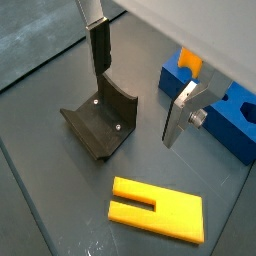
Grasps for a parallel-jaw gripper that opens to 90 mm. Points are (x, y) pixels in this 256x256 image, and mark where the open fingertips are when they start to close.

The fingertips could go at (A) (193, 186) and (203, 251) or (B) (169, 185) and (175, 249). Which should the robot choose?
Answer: B

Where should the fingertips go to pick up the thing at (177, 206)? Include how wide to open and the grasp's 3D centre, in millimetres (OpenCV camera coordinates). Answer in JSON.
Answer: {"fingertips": [[152, 243], [156, 182]], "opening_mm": 76, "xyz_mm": [50, 106, 266]}

